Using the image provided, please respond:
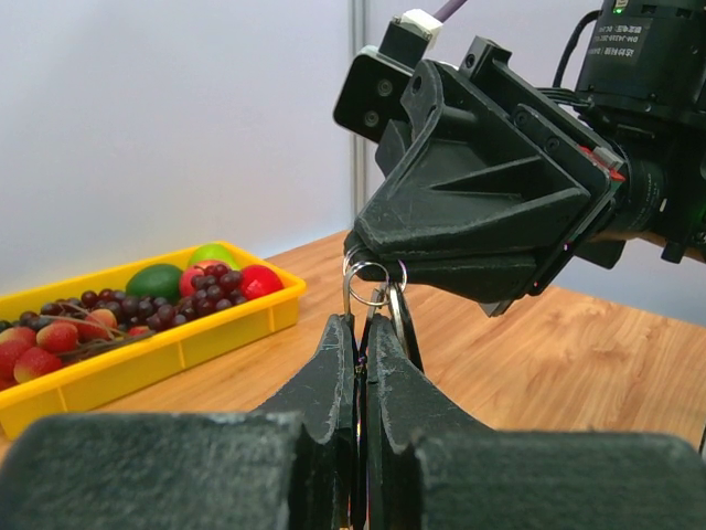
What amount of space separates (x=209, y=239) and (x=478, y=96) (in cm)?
71.1

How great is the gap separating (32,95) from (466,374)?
63.2cm

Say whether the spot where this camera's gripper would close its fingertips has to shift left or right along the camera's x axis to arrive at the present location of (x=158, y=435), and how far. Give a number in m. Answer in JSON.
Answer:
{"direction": "left", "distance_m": 0.017}

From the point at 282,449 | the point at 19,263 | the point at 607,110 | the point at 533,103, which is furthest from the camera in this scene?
the point at 19,263

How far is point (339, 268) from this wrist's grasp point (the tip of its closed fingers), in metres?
0.709

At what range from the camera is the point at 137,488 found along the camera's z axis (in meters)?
0.032

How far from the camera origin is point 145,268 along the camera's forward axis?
71.1 cm

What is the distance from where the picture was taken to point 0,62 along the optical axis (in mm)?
570

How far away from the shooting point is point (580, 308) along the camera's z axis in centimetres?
70.6

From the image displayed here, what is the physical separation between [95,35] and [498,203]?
672 mm

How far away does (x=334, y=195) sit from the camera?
1.040m

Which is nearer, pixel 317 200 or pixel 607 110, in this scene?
pixel 607 110

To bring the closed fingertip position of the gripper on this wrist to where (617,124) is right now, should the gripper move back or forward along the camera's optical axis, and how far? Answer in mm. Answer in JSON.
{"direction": "forward", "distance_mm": 76}

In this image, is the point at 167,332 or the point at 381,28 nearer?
the point at 167,332

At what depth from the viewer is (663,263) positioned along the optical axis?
720mm

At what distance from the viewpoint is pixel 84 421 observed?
3.5 centimetres

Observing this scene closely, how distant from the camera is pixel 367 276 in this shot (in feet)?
0.429

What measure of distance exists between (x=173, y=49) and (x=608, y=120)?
2.199 ft

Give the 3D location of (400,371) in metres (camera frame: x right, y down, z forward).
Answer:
(0.010, 0.022, 0.097)

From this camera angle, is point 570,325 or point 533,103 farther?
point 570,325

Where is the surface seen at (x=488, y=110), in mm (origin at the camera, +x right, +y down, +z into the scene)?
(53, -60, 186)

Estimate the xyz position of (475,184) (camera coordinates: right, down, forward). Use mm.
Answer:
(41, -27, 159)

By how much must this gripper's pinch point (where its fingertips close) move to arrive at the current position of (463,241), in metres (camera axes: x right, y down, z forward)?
(0.030, -0.026, -0.010)

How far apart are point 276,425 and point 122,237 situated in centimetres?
77.1

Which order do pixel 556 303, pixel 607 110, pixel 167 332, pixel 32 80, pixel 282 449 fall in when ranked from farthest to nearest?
pixel 556 303
pixel 32 80
pixel 167 332
pixel 607 110
pixel 282 449

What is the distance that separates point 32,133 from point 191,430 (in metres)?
0.719

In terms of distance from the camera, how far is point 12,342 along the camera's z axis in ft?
1.652
